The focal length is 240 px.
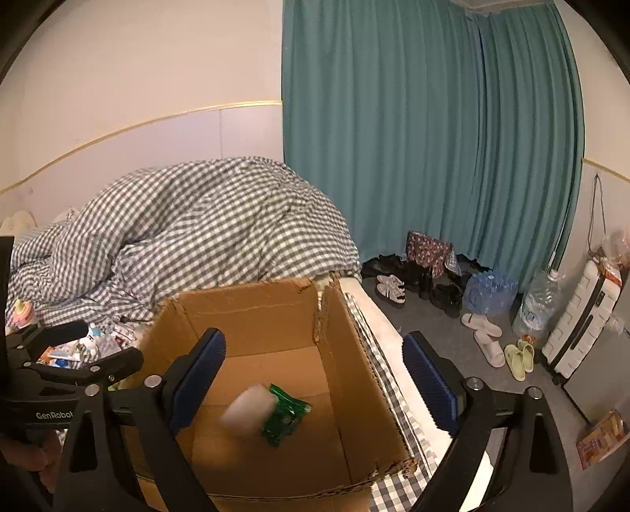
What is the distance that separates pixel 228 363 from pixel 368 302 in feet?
1.054

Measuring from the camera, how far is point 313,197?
25.65 inches

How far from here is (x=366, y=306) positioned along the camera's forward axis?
1.685 ft

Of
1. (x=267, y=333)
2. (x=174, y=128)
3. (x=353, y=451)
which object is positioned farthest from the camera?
(x=174, y=128)

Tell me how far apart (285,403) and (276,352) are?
0.122 m

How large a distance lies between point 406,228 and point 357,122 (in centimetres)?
89.2

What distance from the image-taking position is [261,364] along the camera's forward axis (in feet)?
1.277

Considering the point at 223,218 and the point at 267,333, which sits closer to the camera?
the point at 267,333

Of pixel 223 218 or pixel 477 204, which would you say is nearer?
pixel 223 218

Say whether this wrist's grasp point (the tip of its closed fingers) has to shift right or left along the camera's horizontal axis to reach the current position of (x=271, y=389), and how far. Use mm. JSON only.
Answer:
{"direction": "left", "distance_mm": 64}

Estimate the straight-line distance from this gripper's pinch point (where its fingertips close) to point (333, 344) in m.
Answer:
0.214

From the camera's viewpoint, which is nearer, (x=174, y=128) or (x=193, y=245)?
(x=193, y=245)

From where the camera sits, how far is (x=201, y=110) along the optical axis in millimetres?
995

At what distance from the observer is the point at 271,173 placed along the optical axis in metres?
0.606

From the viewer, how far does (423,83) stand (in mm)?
1215

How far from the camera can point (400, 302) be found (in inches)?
56.36

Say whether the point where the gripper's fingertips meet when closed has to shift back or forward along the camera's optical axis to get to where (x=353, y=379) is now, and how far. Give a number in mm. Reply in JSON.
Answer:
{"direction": "forward", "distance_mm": 114}

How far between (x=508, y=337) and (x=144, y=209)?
1.804 metres

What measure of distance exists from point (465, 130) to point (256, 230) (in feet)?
6.110

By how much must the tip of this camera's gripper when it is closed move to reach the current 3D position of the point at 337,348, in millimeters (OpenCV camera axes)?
(29, 76, 180)

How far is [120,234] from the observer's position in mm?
405

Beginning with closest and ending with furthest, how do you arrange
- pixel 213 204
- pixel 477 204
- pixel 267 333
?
pixel 267 333, pixel 213 204, pixel 477 204

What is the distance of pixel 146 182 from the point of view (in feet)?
1.417

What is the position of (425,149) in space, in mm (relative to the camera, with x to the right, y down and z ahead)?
(787, -819, 1479)

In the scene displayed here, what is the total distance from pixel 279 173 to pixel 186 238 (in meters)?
0.335

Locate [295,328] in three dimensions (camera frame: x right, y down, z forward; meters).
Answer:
(-0.033, 0.107, 0.393)

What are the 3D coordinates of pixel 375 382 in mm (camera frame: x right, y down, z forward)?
(55, 107, 197)
